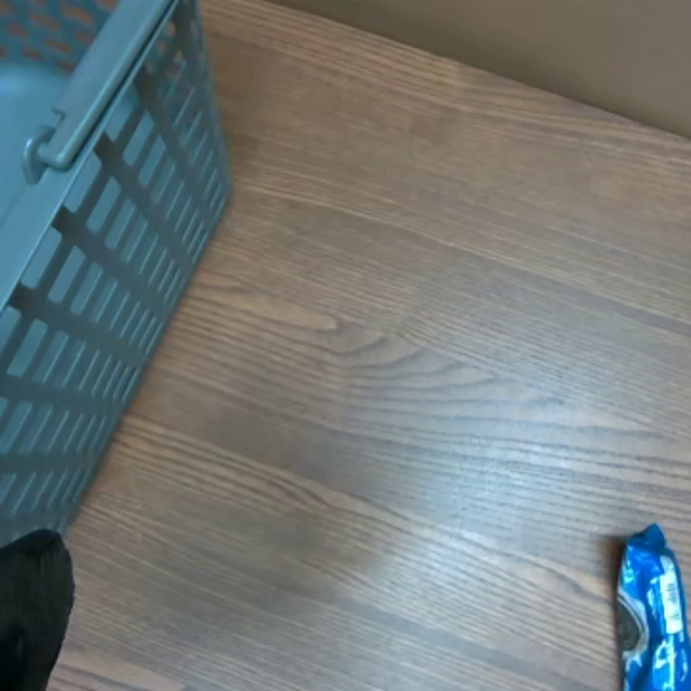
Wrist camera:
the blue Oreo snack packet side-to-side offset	right: 18.0 centimetres
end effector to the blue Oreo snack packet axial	22.4 centimetres
